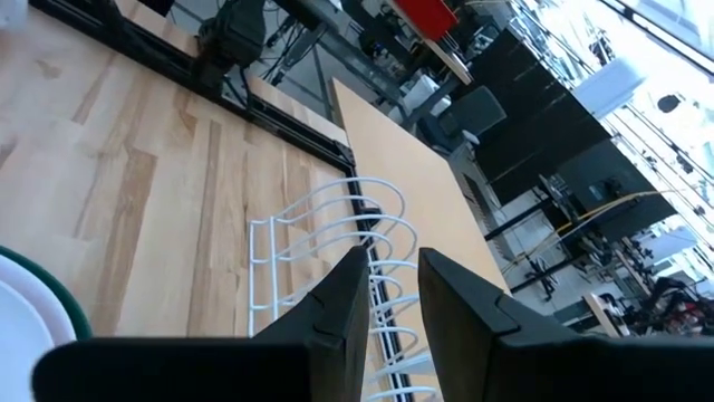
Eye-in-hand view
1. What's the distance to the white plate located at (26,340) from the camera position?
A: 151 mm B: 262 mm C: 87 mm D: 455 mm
B: 262 mm
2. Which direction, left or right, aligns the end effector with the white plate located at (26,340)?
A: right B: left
B: left
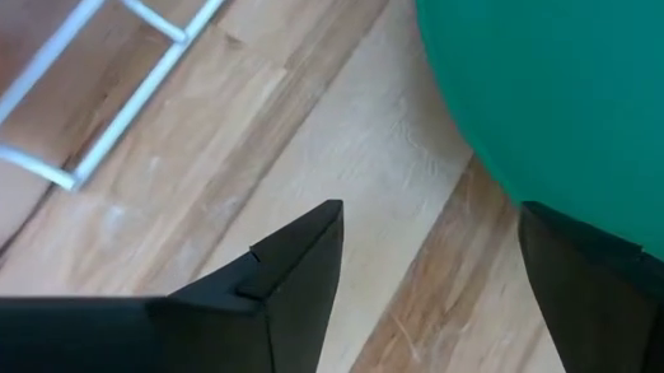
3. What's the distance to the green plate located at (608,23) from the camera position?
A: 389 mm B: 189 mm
B: 189 mm
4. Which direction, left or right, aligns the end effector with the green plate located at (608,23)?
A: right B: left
A: right
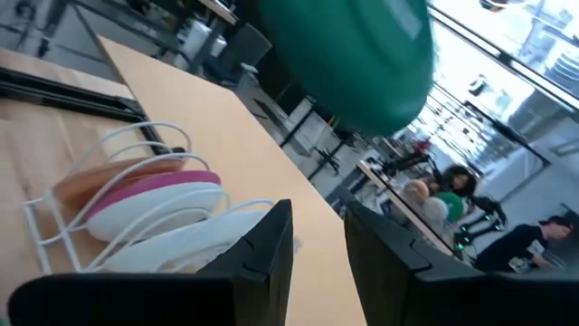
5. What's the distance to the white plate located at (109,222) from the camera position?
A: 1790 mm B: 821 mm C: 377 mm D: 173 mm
C: 377 mm
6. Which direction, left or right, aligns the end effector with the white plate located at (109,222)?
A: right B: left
B: left
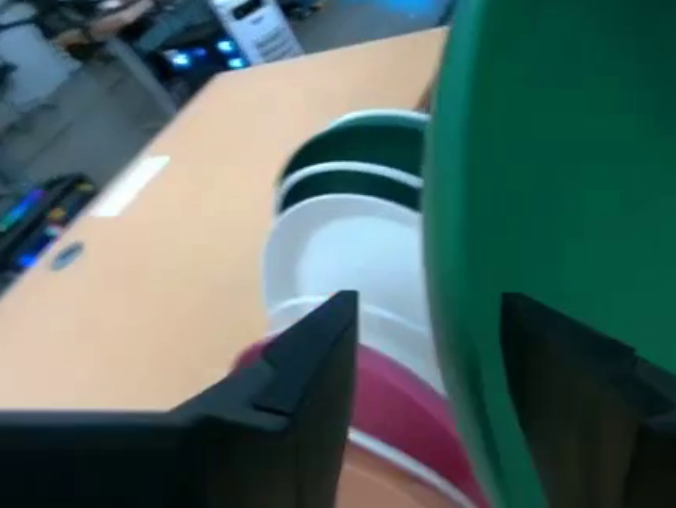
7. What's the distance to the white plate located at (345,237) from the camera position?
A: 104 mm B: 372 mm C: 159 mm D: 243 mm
B: 372 mm
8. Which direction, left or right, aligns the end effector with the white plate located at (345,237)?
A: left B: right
A: left
